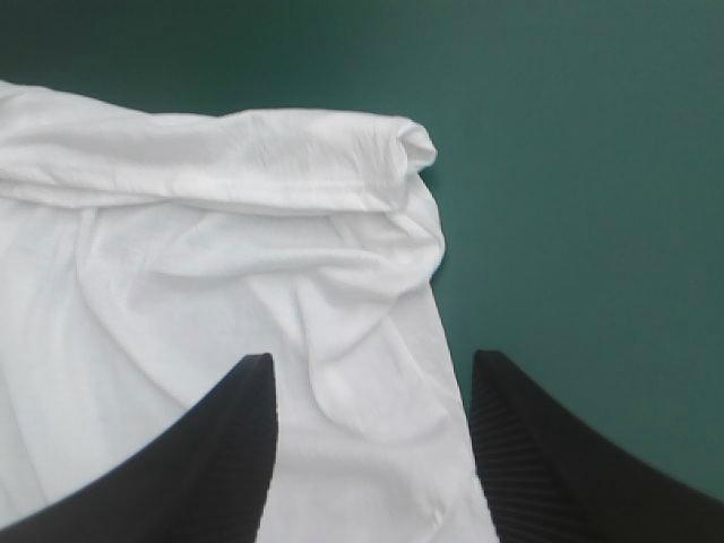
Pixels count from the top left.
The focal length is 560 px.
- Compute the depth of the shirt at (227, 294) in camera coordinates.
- roughly 14.6 in
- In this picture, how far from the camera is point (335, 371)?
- roughly 13.8 in
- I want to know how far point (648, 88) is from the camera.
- roughly 13.9 in
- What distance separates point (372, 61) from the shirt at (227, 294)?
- roughly 7.4 in
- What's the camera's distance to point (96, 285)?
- roughly 15.4 in
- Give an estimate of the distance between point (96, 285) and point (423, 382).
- roughly 9.2 in
